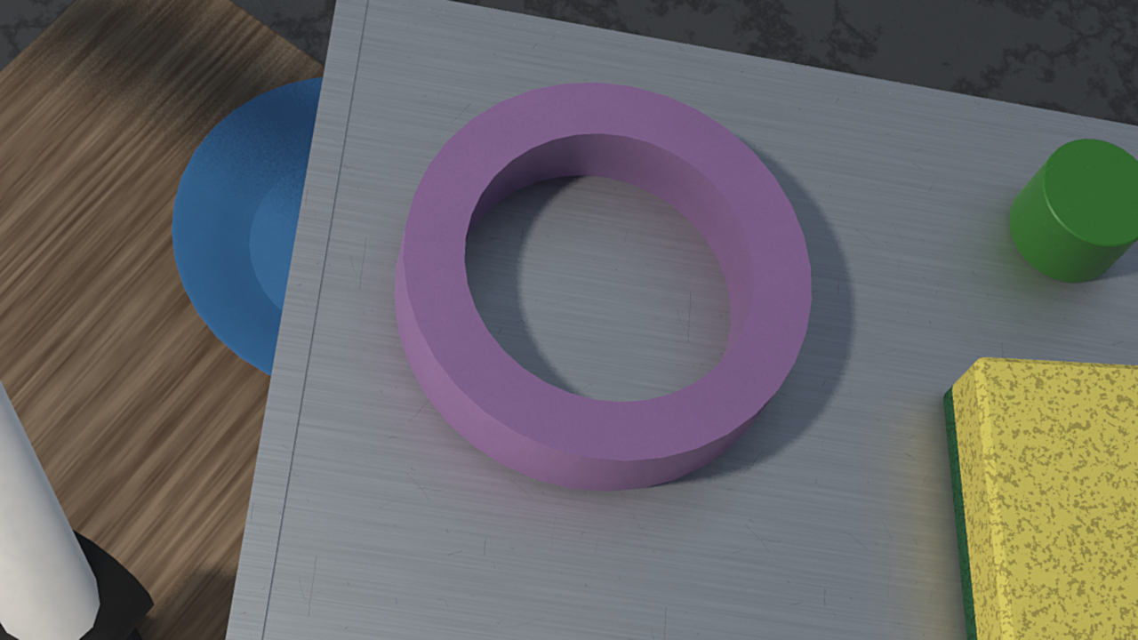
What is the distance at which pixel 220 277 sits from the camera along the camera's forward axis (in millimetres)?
1006

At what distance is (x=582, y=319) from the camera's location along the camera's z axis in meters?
0.52

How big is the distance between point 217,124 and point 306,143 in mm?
50

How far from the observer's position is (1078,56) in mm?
2186

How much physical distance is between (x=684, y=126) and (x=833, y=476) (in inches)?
3.99

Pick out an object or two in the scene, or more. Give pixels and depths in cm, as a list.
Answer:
- cylinder [1077,211]: 53.6 cm

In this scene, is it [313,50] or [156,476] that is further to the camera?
[313,50]

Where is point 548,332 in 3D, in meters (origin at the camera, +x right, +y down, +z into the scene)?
(-0.006, 0.003, 0.521)

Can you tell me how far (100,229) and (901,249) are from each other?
0.58m

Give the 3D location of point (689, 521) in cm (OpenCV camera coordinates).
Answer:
(3.1, 5.2, 50.7)

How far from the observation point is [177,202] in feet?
3.31

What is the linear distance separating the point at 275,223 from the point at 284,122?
2.21 inches

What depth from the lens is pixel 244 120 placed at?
1.04 metres

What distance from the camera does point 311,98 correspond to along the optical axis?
1050 mm

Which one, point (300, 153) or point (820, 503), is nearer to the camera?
point (820, 503)

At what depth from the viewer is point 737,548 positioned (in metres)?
0.51

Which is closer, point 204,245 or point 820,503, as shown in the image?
point 820,503

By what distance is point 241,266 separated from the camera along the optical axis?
3.340 ft
